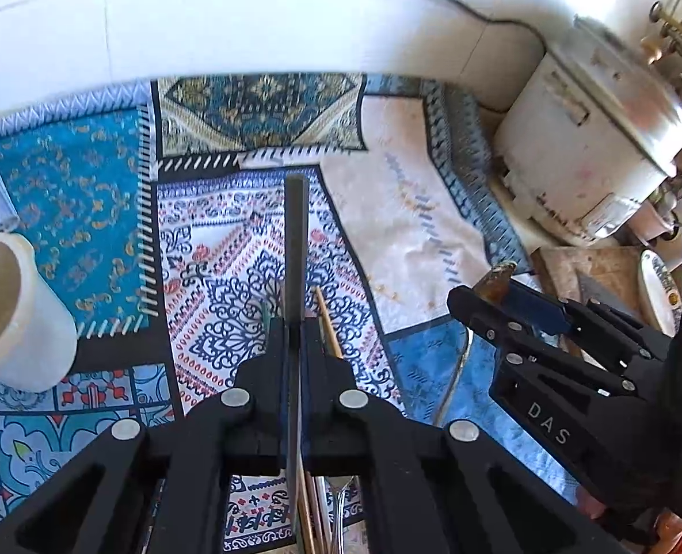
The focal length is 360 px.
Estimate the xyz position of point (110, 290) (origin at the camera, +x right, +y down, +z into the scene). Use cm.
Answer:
(-18.1, 1.5, 23.8)

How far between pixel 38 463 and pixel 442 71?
0.596 meters

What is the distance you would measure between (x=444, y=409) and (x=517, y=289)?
0.443ft

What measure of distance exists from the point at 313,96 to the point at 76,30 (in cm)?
27.1

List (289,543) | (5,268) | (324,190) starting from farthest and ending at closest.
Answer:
1. (324,190)
2. (289,543)
3. (5,268)

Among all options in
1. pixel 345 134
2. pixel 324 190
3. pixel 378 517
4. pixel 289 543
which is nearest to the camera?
pixel 378 517

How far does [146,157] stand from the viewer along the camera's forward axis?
30.4cm

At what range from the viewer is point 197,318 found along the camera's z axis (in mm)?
254

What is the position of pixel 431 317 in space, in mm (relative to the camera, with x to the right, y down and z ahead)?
(85, 39, 322)

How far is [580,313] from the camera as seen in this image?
0.526 feet

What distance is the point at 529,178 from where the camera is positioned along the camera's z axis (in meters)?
0.404

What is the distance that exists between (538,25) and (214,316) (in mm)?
552

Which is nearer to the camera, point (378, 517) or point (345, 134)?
point (378, 517)

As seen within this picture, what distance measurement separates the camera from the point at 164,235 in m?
0.275

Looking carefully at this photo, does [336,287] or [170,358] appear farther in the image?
[336,287]

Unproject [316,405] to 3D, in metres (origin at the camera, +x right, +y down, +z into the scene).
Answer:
(-0.005, 0.031, 0.081)

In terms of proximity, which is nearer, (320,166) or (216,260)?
(216,260)

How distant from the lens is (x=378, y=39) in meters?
0.334

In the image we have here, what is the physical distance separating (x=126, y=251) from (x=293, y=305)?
210mm

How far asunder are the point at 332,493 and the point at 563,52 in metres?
0.517

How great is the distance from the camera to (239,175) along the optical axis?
32.4 centimetres

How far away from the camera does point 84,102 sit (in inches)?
9.89

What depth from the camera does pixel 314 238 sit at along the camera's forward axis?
323 mm
